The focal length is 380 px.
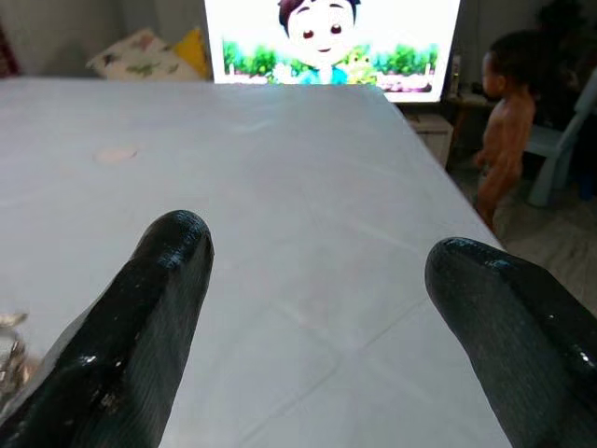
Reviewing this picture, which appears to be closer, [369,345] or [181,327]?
[181,327]

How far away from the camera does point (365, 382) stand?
20.9cm

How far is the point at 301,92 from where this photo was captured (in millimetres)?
837

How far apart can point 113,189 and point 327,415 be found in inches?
12.57

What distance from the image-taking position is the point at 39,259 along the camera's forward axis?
295 millimetres

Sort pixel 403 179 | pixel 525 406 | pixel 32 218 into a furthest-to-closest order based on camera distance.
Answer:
1. pixel 403 179
2. pixel 32 218
3. pixel 525 406

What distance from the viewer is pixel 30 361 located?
0.691ft

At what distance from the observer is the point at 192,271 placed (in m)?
0.09

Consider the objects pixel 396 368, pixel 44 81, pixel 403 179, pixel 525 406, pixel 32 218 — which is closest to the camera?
pixel 525 406

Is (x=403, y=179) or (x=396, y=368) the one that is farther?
(x=403, y=179)

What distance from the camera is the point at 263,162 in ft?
1.50

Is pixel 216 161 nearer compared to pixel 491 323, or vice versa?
pixel 491 323

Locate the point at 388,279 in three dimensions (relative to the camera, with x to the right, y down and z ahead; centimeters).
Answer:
(6.4, 4.2, 28.3)

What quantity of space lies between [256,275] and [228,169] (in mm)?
194

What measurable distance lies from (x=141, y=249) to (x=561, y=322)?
81mm

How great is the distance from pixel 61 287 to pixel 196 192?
0.517 feet

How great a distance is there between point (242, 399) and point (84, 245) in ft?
0.65

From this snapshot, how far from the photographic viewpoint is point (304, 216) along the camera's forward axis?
358mm

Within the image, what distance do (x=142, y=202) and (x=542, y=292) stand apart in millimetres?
365

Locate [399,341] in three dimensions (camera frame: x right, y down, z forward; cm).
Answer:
(6.0, 7.3, 23.3)

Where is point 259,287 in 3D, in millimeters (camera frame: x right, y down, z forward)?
(-30, 46, 272)

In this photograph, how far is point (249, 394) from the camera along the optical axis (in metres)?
0.20

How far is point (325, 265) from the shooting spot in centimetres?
29.5
